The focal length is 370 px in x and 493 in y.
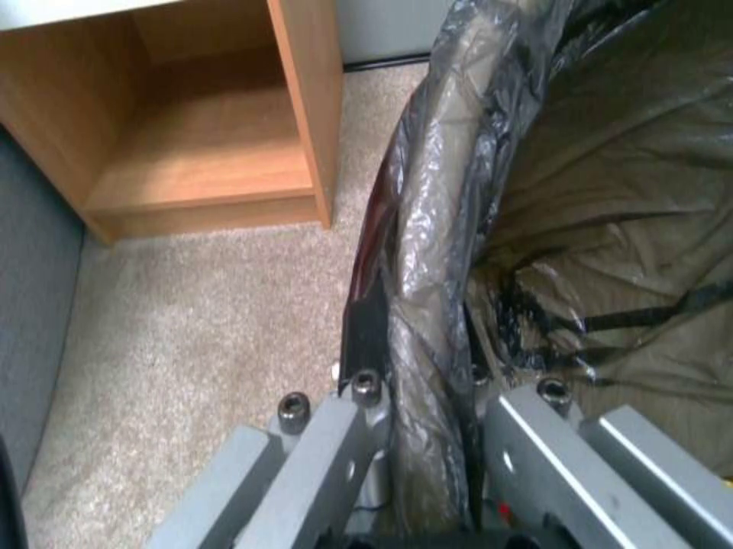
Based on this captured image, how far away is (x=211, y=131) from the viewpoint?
24.74 inches

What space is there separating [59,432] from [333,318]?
38.8 cm

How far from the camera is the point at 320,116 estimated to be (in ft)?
1.76

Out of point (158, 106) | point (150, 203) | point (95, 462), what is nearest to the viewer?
point (95, 462)

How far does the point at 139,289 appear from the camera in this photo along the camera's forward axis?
591mm

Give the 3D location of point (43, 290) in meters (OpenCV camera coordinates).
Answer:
(-0.459, 0.015, 0.526)

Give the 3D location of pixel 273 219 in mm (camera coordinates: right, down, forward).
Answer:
(-150, -69, 606)

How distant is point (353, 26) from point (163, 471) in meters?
0.63

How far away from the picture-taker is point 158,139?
2.075 ft

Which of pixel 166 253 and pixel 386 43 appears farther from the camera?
pixel 386 43

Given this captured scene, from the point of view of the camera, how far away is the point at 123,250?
0.63 m

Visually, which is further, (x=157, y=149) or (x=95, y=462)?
(x=157, y=149)

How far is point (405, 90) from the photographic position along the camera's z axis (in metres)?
0.72

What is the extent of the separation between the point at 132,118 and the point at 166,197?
0.19 metres

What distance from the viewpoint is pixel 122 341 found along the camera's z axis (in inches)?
21.83

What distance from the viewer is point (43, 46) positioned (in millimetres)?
520

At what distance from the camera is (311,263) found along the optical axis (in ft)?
1.87

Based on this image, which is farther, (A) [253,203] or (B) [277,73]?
(B) [277,73]

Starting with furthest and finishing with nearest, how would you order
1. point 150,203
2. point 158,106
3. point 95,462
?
point 158,106 → point 150,203 → point 95,462

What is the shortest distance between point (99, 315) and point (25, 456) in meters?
0.17

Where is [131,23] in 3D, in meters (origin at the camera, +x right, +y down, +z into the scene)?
(-0.437, -0.354, 0.689)

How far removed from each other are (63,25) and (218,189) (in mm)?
291

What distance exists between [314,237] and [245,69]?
30.0cm
